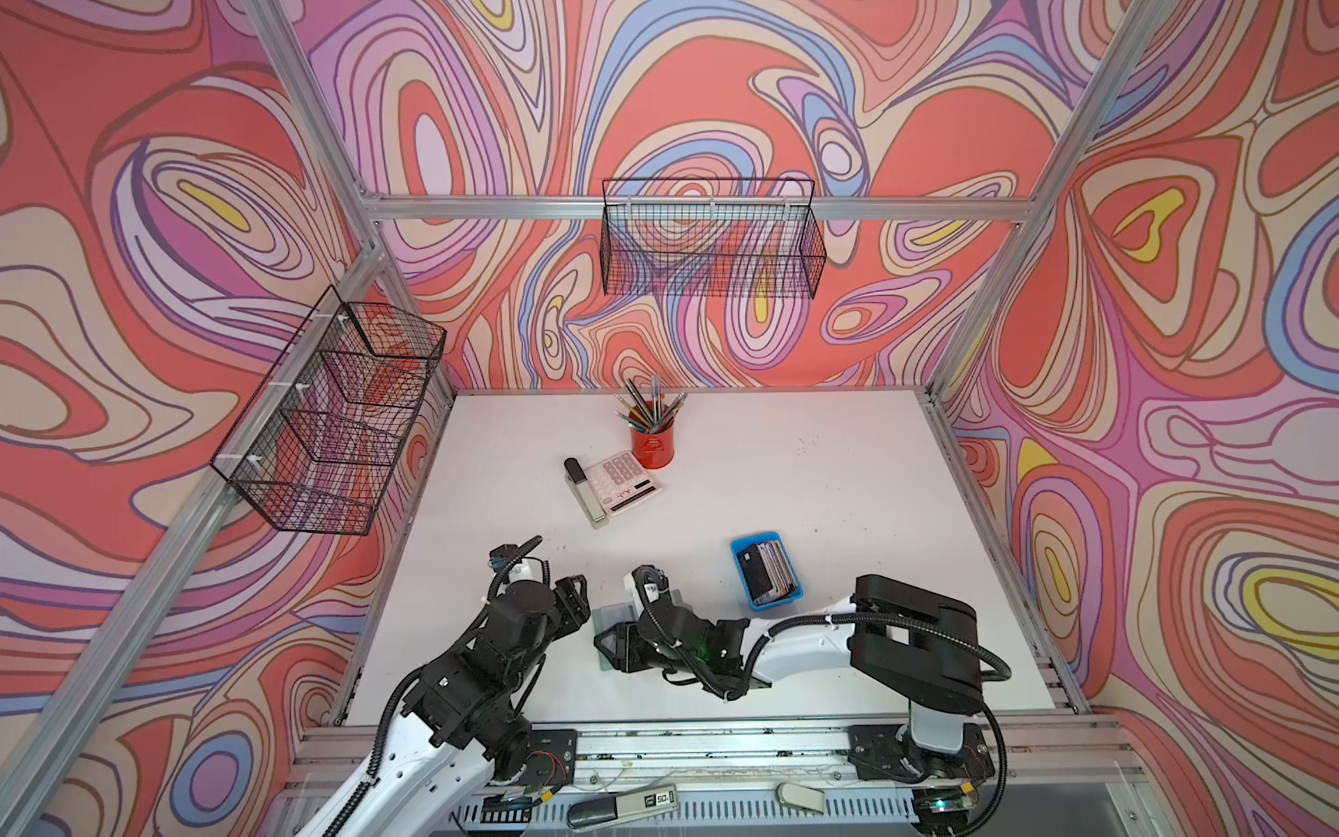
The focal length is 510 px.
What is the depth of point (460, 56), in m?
0.78
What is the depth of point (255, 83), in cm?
70.8
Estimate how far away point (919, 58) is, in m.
0.79
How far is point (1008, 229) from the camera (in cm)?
97.4
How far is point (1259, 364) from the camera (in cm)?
58.2
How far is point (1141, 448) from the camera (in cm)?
72.5
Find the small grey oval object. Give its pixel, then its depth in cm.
(792, 794), 69.1 cm
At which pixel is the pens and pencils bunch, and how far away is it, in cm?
(655, 418), 106.3 cm
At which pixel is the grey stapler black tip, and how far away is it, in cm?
(575, 475), 102.1 cm
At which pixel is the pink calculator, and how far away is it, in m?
(619, 483), 1.037 m
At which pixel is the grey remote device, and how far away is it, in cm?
(618, 808), 66.6 cm
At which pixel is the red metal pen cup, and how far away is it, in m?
(655, 451), 1.046 m
